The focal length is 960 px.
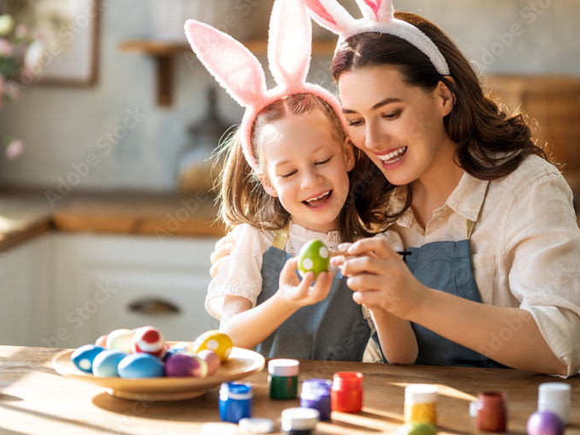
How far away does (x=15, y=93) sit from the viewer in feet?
10.1

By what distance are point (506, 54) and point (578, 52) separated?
245 mm

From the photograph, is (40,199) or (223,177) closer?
(223,177)

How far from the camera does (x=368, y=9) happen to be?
1.65m

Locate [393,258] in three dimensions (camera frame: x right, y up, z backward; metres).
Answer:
(0.15, -0.06, -1.38)

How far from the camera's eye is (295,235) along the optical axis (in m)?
1.74

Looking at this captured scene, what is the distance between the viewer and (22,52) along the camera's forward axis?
334cm

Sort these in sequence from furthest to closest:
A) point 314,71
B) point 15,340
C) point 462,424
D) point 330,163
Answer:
point 314,71 → point 15,340 → point 330,163 → point 462,424

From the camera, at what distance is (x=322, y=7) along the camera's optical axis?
162 centimetres

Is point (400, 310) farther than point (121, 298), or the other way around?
point (121, 298)

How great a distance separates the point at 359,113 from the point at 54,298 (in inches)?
67.0

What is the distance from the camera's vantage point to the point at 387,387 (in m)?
1.39

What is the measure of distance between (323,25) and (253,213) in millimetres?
367

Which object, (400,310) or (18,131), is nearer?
(400,310)

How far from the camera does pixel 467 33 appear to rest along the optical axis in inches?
131

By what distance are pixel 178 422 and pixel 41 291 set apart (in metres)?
1.88

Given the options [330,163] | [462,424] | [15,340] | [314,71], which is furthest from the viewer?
[314,71]

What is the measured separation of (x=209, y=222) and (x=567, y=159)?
3.89 feet

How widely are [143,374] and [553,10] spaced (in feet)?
8.18

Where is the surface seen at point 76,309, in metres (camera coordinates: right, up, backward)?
(-0.67, -0.29, -3.01)

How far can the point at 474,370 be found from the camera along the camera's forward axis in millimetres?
1482

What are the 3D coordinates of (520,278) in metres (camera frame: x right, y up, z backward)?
(0.37, -0.10, -1.56)

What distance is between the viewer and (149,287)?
2998mm
